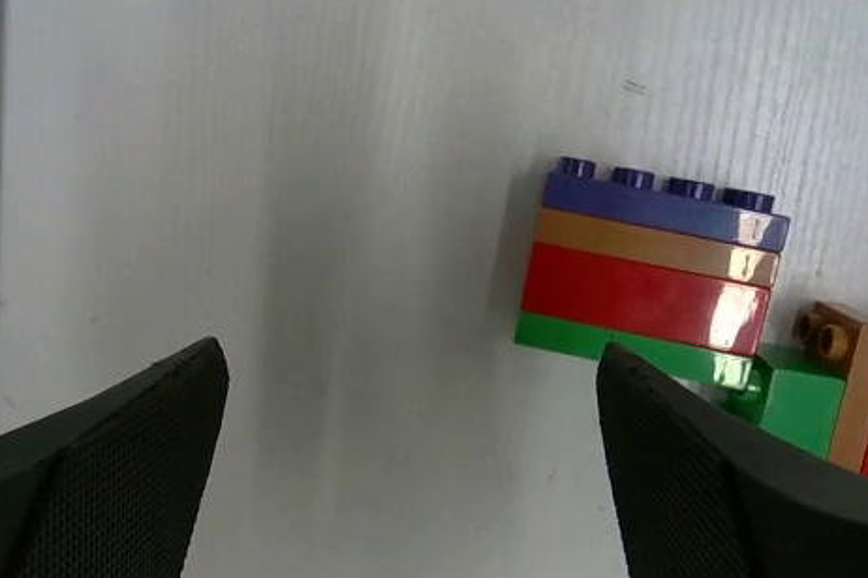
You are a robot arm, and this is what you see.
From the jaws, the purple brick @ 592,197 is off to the right as seen in the photo.
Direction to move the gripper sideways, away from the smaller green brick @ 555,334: left.
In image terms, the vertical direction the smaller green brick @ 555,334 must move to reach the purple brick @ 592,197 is up.
